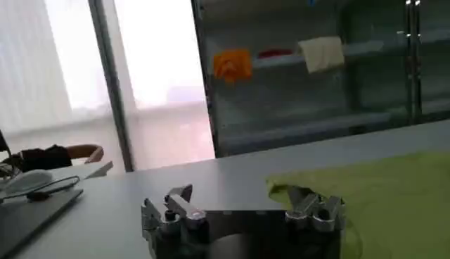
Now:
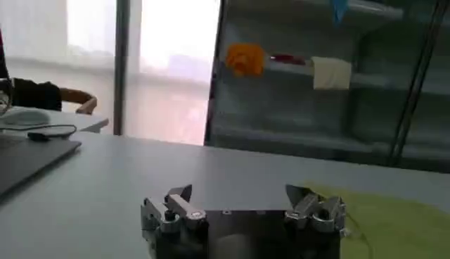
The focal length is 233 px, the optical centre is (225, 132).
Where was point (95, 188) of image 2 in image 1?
[100, 231]
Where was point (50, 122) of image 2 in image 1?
[52, 180]
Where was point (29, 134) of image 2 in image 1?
[28, 195]
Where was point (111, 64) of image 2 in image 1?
[109, 111]
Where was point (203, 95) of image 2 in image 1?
[203, 114]
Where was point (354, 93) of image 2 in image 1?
[350, 68]
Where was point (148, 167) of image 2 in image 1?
[155, 195]
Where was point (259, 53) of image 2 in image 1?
[243, 55]
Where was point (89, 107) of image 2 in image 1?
[97, 157]
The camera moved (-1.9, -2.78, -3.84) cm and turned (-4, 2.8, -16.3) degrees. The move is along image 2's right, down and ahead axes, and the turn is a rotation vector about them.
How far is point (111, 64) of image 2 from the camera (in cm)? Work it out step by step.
Match in image 1: (109, 111)
Lens distortion: small
With the camera's turn undone = (109, 111) rotated by (4, -2.8, 16.3) degrees = (106, 59)
Disparity in x = 106 − 111 = -5 px, too small to triangulate
Depth by eye ≈ 168.6 cm
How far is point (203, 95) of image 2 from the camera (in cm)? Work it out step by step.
Match in image 1: (203, 114)
Lens distortion: small
With the camera's turn undone = (203, 114) rotated by (4, -2.8, 16.3) degrees = (200, 90)
Disparity in y = 90 − 95 = -5 px, too small to triangulate
Depth by eye ≈ 170.4 cm
